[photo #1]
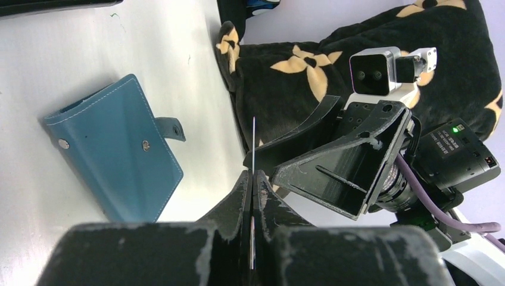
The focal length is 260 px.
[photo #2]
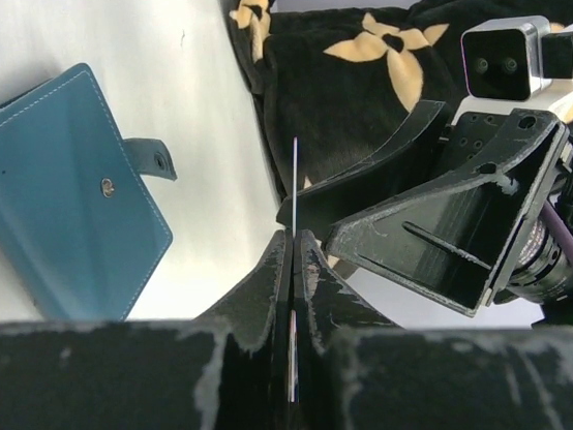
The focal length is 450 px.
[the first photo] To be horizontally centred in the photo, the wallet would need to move right.
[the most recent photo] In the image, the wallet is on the left.
